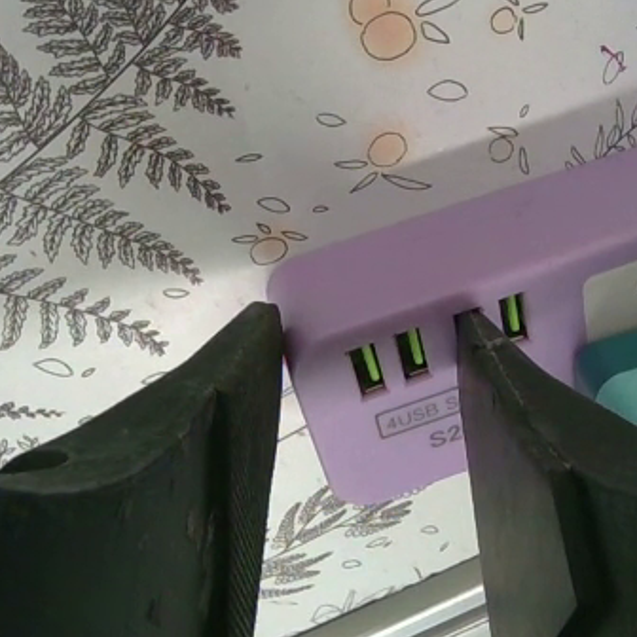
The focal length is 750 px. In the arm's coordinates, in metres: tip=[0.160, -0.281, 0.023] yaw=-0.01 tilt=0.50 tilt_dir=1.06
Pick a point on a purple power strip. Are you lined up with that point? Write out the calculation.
Purple power strip: pixel (520, 247)
Spot straight below the gripper: (366, 322)
Error right in the picture ~ 0.033 m
Error up in the picture ~ 0.012 m
Picture right, in the arm's axes = (cos(yaw), sin(yaw)) = (cos(-0.01), sin(-0.01)) = (1.000, -0.010)
Picture up, in the arm's axes = (-sin(yaw), cos(yaw)) = (0.010, 1.000)
Move = error right * picture right + error up * picture up = 0.033 * (1.000, -0.010) + 0.012 * (0.010, 1.000) = (0.033, 0.012) m
Target = tip + move = (0.160, -0.281) + (0.033, 0.012) = (0.193, -0.269) m
Length of the move = sqrt(0.033**2 + 0.012**2) = 0.035 m
Lined up (within 0.02 m)? 0.035 >= 0.02, so no
